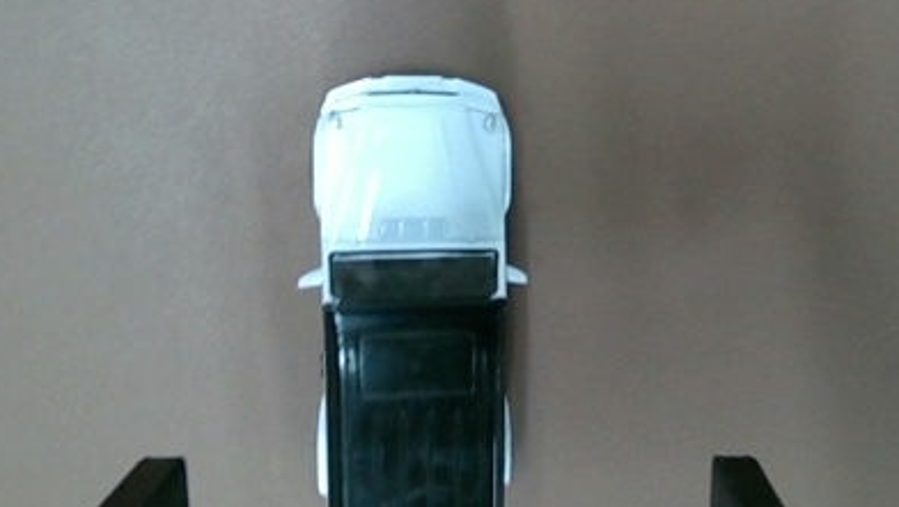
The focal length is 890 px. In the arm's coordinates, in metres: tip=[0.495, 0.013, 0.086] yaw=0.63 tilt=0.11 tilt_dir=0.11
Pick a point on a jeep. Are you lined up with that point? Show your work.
Jeep: at (413, 269)
Going straight down, the gripper lands at: (443, 374)
Error right in the image: about -0.007 m
Error up in the image: about 0.023 m
Image right, in the arm's axes = (cos(yaw), sin(yaw)) = (cos(0.63), sin(0.63)) = (0.808, 0.589)
Image up, in the arm's axes = (-sin(yaw), cos(yaw)) = (-0.589, 0.808)
Move = error right * image right + error up * image up = -0.007 * (0.808, 0.589) + 0.023 * (-0.589, 0.808) = (-0.019, 0.014) m
Target = tip + move = (0.495, 0.013) + (-0.019, 0.014) = (0.476, 0.027) m
Distance to move = sqrt((-0.019)^2 + 0.014^2) = 0.024 m
Lined up (within 0.02 m)? 0.024 >= 0.02, so no
